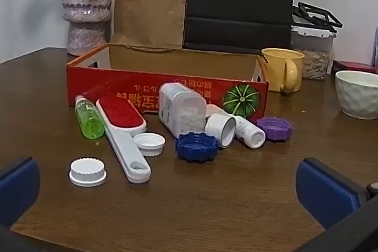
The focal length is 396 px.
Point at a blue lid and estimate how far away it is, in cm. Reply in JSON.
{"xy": [196, 146], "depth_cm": 49.3}
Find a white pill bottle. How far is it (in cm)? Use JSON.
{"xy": [182, 112], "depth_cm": 53.7}
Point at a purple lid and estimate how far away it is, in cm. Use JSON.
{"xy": [275, 129], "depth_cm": 54.7}
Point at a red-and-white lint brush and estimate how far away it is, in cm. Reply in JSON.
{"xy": [124, 136], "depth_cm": 50.1}
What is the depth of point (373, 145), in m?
0.542
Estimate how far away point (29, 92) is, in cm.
71.8
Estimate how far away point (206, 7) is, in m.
0.945
